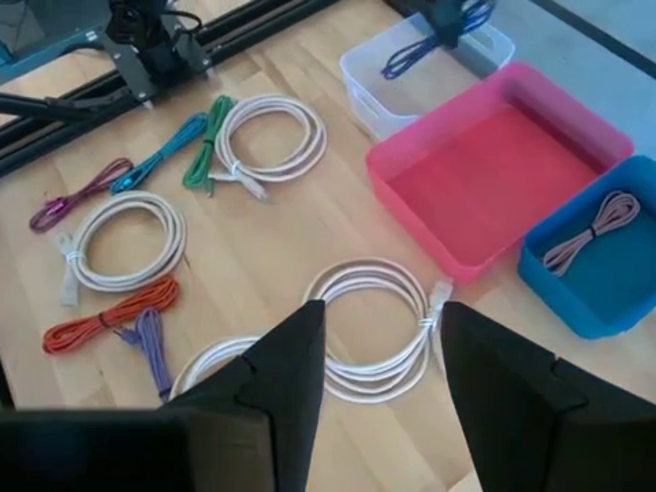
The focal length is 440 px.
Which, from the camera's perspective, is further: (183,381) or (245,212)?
(245,212)

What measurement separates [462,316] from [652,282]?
49.9 centimetres

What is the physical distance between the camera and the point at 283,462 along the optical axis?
0.064 m

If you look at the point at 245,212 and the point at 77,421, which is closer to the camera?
the point at 77,421

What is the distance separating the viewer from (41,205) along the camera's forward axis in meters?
0.620

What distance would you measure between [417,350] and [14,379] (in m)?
0.451

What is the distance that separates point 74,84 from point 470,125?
62.0 centimetres

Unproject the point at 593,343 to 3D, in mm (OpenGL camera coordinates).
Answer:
(278, -102, -449)

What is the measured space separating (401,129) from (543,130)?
7.86 inches

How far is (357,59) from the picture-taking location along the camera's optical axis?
586 millimetres

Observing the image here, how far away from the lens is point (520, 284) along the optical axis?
1.597ft

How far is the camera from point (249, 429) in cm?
5.0

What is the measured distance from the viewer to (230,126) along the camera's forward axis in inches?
24.40

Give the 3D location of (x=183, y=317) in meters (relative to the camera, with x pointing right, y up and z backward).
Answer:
(-0.166, -0.083, -0.519)

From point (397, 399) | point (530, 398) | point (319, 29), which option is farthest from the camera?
point (319, 29)

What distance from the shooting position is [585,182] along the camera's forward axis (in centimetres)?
53.0

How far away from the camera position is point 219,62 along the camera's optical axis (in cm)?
70.4

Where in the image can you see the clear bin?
[394, 86]
